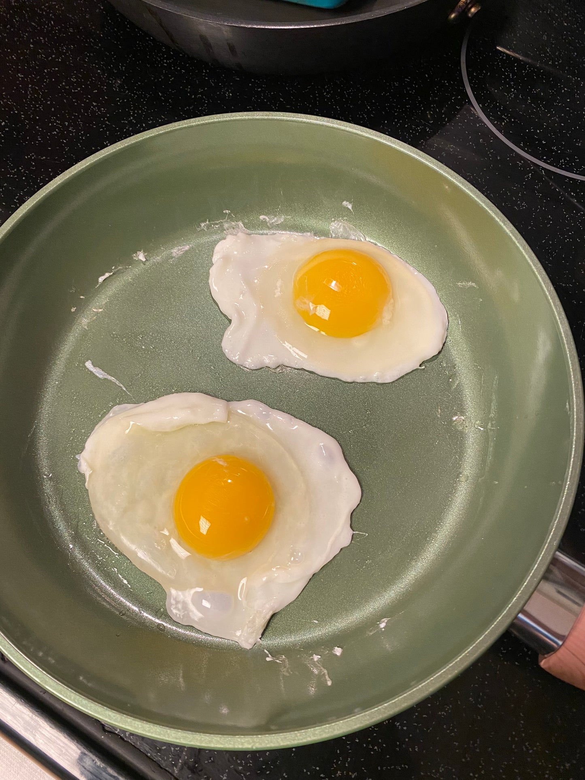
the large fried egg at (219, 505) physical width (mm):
112
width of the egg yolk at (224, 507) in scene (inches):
1.6
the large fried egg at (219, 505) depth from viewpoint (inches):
10.7
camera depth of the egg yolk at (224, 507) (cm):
27.0
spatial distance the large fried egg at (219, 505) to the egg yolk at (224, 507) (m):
0.002
